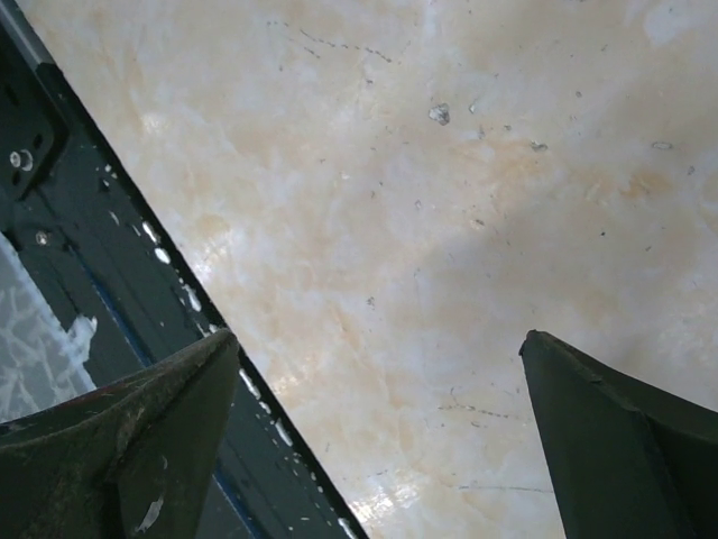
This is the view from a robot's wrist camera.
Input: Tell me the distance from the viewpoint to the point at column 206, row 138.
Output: Approximately 26.3 cm.
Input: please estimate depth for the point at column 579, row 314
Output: Approximately 18.7 cm.
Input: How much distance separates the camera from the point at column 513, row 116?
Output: Approximately 18.6 cm.
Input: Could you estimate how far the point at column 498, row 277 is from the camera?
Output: Approximately 20.0 cm.
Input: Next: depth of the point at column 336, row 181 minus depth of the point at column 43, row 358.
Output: Approximately -13.0 cm.
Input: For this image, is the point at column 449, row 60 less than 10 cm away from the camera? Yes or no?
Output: No.
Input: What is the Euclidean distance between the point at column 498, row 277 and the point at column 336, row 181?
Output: Approximately 8.8 cm.
